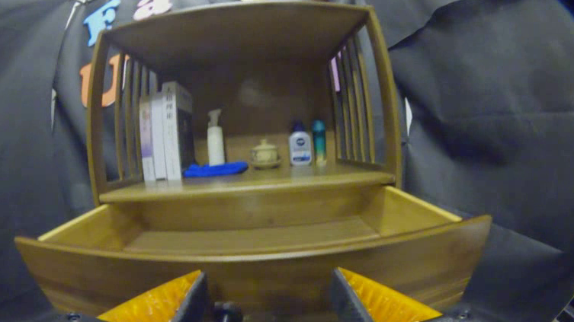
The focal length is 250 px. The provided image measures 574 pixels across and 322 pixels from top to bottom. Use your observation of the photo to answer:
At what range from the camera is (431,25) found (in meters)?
0.66

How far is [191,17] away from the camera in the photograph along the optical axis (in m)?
0.38

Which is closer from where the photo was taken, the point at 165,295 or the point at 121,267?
the point at 165,295

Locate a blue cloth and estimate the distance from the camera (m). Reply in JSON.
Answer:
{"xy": [216, 169], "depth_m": 0.565}

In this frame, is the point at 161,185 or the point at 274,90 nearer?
the point at 161,185

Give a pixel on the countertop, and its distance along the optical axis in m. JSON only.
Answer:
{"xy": [250, 183], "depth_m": 0.409}

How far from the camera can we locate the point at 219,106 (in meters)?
0.70

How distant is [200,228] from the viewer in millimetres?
453

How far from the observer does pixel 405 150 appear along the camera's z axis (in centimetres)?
104.3

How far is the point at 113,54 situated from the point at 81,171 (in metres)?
0.69

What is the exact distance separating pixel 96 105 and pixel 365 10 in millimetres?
564

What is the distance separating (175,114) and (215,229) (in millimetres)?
318

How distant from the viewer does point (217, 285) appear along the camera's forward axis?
0.438 ft

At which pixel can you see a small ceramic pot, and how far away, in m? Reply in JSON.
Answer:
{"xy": [264, 154], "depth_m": 0.644}

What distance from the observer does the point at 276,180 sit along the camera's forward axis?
0.44m

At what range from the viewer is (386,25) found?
0.96m

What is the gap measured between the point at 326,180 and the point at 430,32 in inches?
32.85

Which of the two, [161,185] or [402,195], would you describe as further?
[161,185]

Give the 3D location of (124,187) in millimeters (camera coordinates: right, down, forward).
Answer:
(-338, 58, 429)

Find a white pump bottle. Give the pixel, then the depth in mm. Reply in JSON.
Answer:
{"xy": [216, 138], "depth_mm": 653}

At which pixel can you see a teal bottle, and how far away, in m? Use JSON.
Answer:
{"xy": [319, 141], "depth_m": 0.719}

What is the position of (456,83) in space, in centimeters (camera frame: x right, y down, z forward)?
(58.4, -31.9, 64.9)
